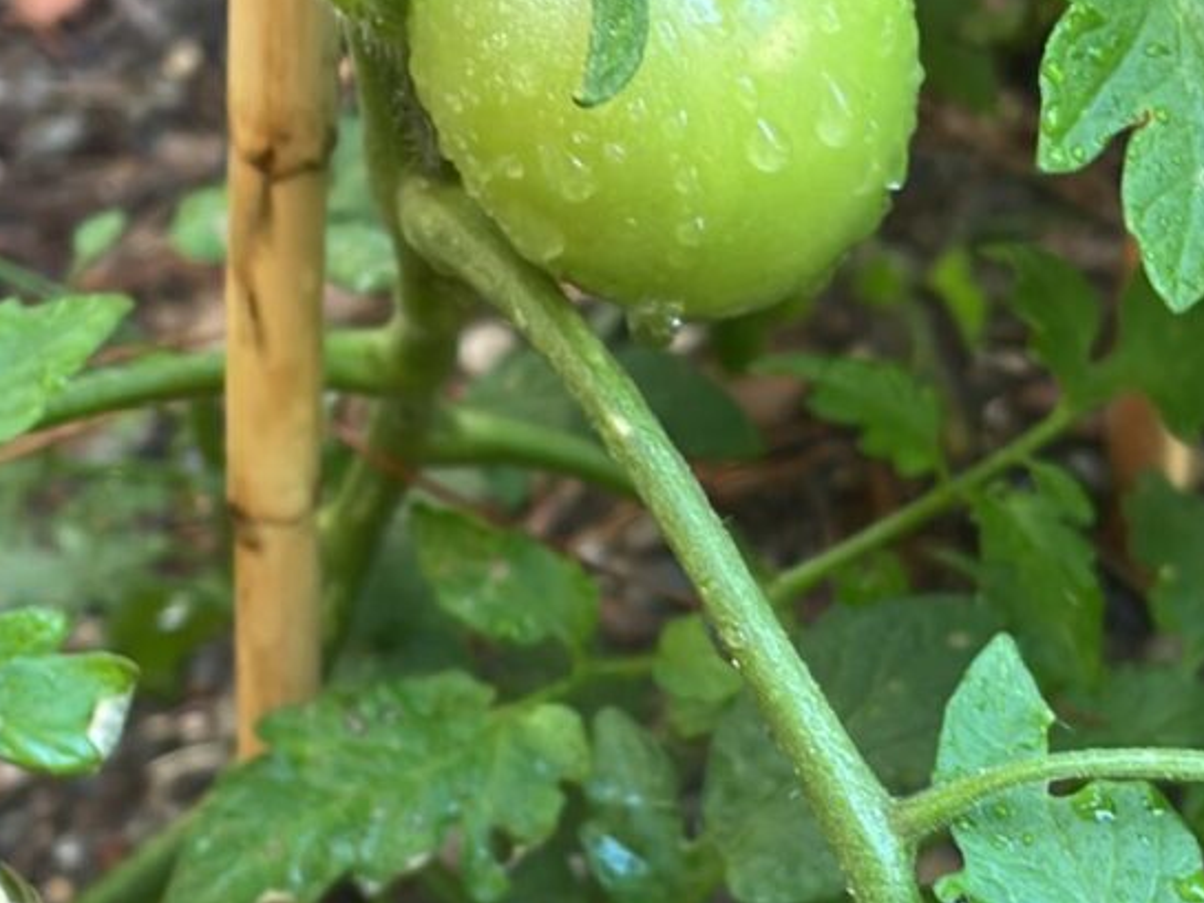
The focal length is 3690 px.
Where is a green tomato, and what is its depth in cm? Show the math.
Pixel: (701, 104)
Edges: (425, 98), (913, 76)
Size in the image = √((913 - 425)² + (98 - 76)²) = 488 px
Physical size ≈ 5.7 cm
Depth = focal length · physical size / size in the image = 3690 · 5.7 / 488 = 43.1 cm
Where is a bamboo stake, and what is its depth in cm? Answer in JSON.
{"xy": [283, 104], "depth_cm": 50.5}
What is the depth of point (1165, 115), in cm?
45.5
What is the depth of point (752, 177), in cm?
42.8
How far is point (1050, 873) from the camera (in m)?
0.412
